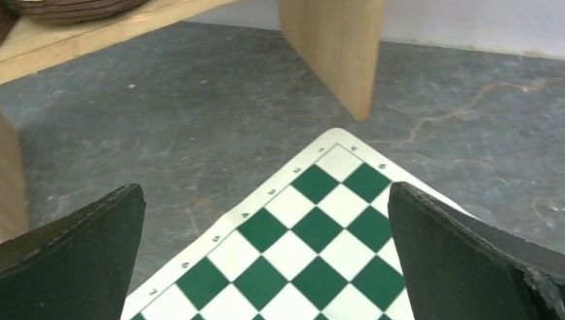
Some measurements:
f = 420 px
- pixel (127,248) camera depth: 132mm
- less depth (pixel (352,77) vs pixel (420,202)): pixel (420,202)
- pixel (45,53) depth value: 262mm
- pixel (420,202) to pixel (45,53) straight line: 251mm
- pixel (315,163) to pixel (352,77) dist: 101mm
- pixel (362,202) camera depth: 421mm
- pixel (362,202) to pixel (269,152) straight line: 116mm
